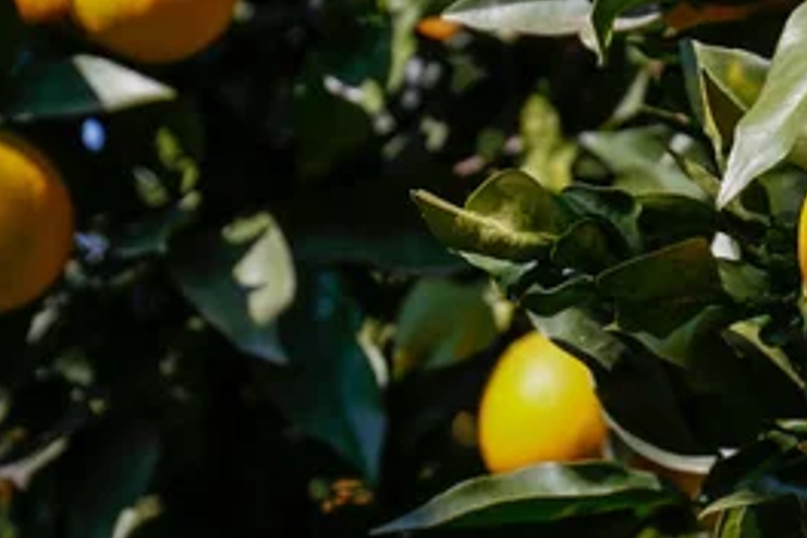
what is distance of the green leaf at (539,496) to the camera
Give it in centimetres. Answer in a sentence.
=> The range from the camera to the green leaf at (539,496) is 96.0 centimetres.
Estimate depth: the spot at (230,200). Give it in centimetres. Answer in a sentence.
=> From the lens, the spot at (230,200) is about 114.7 centimetres away.
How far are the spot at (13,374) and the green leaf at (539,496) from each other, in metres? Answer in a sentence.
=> The direct distance between the spot at (13,374) and the green leaf at (539,496) works out to 0.301 metres.
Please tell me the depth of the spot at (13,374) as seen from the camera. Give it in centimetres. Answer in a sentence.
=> Looking through the camera, the spot at (13,374) is about 115.9 centimetres away.
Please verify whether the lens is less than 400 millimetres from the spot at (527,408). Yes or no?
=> no
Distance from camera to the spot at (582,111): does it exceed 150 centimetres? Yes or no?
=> no
